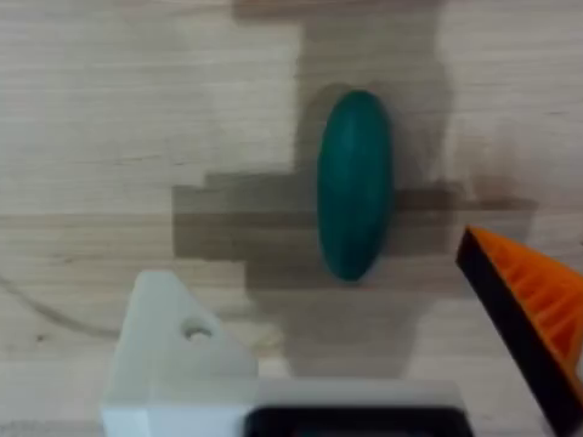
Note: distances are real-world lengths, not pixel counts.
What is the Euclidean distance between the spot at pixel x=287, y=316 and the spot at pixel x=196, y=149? 10.4cm
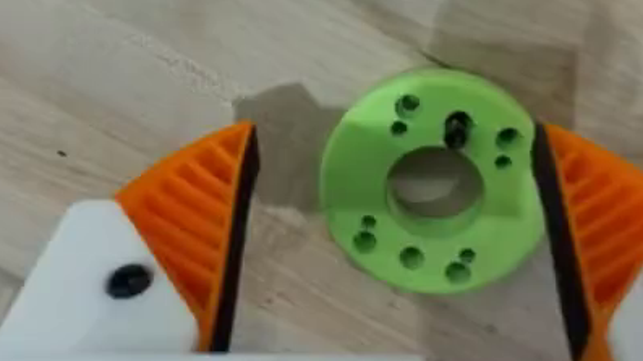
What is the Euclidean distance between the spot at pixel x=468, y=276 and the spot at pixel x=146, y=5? 16.6cm
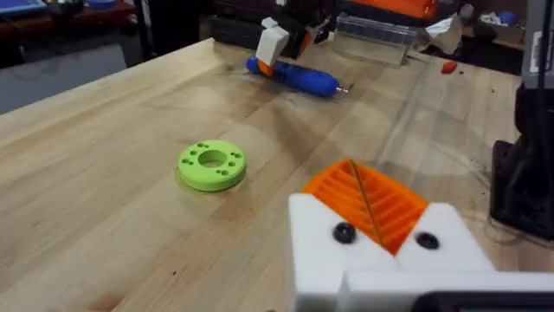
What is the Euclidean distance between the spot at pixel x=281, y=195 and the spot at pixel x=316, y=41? 63.1cm
